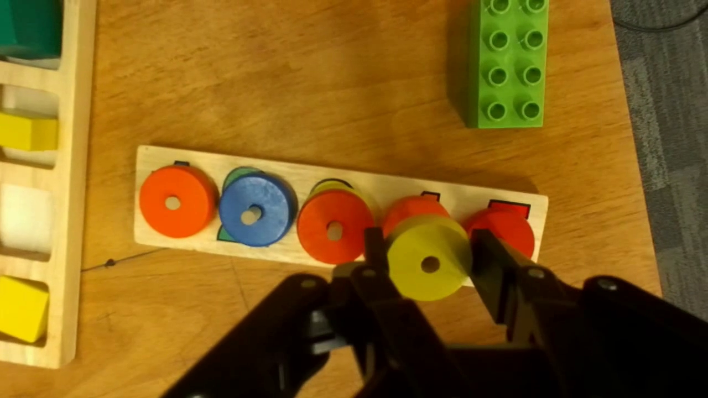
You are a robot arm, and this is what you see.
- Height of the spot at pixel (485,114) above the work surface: 2 centimetres
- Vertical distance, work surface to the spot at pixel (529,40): 2 centimetres
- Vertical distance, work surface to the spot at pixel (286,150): 0 centimetres
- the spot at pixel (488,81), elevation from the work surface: 2 centimetres
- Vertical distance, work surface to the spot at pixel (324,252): 2 centimetres
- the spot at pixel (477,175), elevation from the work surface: 0 centimetres
